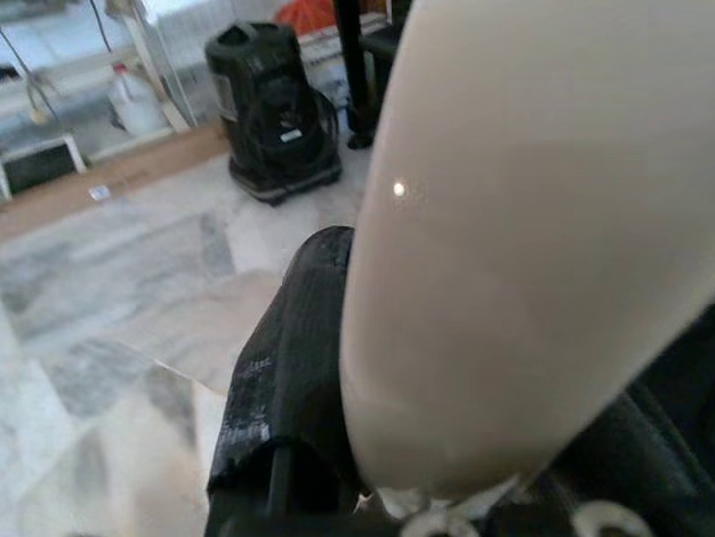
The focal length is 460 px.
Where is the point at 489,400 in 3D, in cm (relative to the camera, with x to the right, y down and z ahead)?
(2.0, 2.0, 7.0)

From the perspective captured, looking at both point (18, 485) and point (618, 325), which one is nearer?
point (618, 325)

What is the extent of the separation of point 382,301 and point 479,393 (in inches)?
0.79

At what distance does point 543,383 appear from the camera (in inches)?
2.63

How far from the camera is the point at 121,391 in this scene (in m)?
0.92

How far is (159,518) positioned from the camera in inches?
29.88

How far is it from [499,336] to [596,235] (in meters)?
0.02

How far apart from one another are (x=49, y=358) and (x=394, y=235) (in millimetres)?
1163

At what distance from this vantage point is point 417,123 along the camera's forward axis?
6.0 cm

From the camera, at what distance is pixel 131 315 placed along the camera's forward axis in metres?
1.05

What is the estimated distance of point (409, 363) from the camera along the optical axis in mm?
72

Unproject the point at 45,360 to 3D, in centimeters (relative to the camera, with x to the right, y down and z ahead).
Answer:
(-67.2, 19.8, 99.5)

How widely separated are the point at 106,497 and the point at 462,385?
92.3cm

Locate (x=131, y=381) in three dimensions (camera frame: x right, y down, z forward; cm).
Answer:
(-45.3, 22.6, 93.1)

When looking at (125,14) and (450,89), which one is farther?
(125,14)

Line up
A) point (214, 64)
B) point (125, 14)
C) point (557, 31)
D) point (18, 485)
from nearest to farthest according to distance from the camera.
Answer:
point (557, 31) → point (18, 485) → point (214, 64) → point (125, 14)

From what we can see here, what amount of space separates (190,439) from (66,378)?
0.33m

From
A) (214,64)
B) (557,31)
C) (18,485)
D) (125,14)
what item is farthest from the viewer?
(125,14)

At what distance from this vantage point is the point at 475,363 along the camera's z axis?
68mm

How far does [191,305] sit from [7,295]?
20.12 inches

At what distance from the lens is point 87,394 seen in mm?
923

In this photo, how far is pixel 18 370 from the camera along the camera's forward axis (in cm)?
98.6

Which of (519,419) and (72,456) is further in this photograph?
(72,456)
